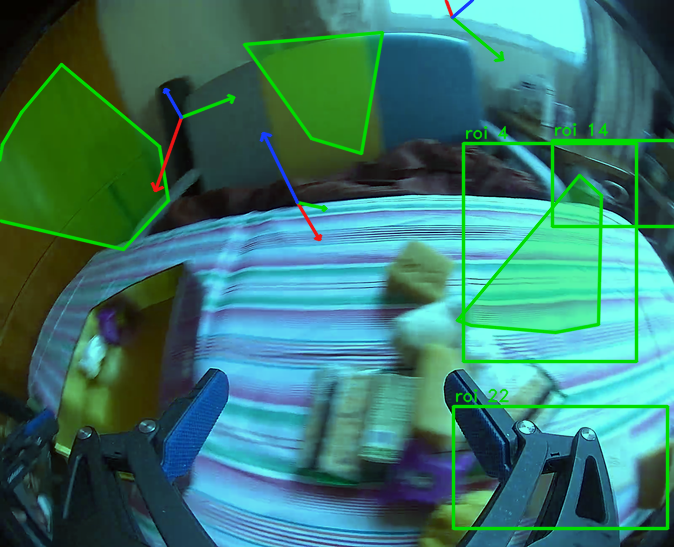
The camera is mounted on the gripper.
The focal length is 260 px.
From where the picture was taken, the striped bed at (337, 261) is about 12.8 inches away.
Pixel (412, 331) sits 7.6 inches from the camera.
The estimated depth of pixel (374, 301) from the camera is 10.9 inches.
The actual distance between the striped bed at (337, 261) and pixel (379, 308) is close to 3.5 inches.
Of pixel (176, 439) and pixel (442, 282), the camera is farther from pixel (442, 282).
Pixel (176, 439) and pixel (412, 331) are 6.8 inches apart.
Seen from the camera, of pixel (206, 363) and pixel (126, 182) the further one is pixel (126, 182).
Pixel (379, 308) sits 10.6 inches from the camera.
